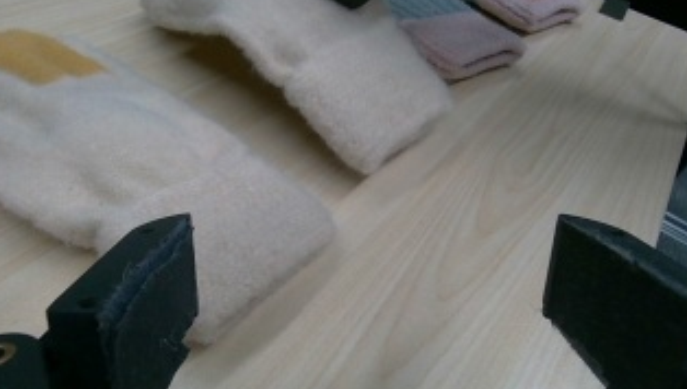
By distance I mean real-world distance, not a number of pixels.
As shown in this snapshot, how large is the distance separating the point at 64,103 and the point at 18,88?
1.13 inches

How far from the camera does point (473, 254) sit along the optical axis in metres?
0.201

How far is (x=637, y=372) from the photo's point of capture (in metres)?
0.075

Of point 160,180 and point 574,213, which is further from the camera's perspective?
point 574,213

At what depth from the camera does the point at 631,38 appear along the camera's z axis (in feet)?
1.286

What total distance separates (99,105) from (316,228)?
3.95 inches

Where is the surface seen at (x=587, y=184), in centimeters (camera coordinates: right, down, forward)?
(12.6, -0.5, 24.8)

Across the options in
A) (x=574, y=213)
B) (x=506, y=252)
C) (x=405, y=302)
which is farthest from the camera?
(x=574, y=213)

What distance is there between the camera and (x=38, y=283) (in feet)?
0.516

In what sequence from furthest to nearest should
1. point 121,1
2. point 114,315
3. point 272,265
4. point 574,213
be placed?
point 121,1 → point 574,213 → point 272,265 → point 114,315

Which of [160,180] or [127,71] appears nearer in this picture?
[160,180]

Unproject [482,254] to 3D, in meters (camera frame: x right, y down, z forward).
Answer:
(0.059, 0.026, 0.202)

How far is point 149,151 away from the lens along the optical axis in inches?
6.92

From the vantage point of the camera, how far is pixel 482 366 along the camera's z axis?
0.166 meters

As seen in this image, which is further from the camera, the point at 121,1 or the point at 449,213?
the point at 121,1

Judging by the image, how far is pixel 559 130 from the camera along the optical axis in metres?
0.279

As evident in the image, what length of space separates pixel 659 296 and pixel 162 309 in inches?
3.08

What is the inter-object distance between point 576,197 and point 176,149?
0.624ft

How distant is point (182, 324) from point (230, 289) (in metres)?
0.060

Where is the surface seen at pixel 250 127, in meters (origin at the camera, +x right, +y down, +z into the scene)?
(-0.046, -0.032, 0.232)

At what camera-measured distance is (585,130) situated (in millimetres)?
284

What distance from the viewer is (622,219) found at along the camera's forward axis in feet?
0.767

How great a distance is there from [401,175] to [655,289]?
15.8 centimetres
